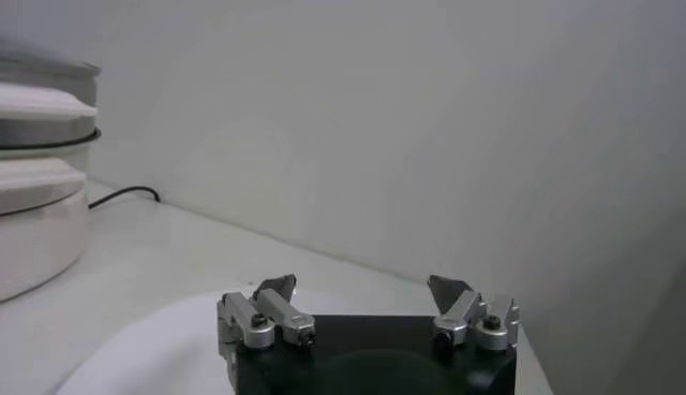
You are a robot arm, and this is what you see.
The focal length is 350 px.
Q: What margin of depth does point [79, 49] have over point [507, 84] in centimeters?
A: About 15 cm further away.
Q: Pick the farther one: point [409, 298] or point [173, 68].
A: Point [173, 68] is further.
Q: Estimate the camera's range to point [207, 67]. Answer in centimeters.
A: I'd say 58 cm.
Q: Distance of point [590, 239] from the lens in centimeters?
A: Looks like 50 cm.
